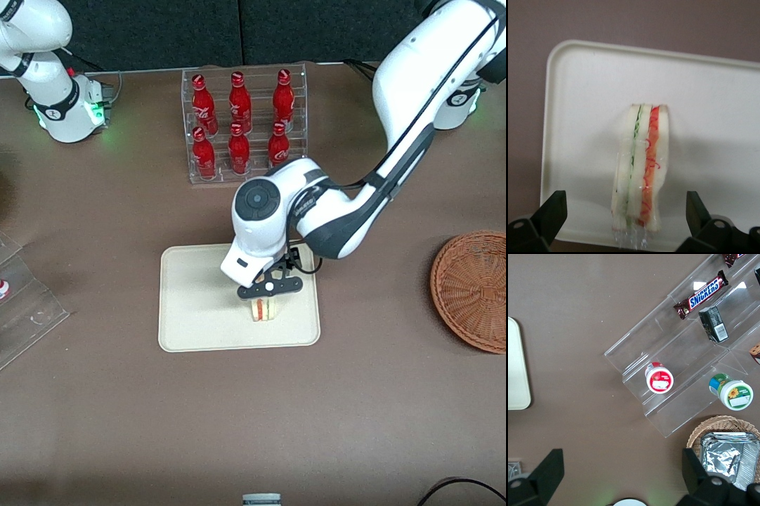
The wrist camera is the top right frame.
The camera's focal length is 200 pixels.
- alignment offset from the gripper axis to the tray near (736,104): 133 mm to the right; 66 mm up.
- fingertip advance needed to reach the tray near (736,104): 110 mm.
